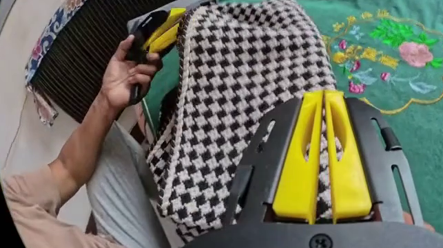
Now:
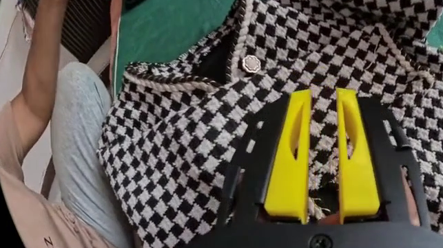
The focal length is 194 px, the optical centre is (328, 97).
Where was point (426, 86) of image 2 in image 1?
moved
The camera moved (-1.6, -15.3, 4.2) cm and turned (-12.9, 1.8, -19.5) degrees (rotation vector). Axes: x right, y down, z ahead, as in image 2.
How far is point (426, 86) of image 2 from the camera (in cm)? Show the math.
Same point in image 1: it moved, so can't triangulate
Estimated depth ≈ 28.0 cm
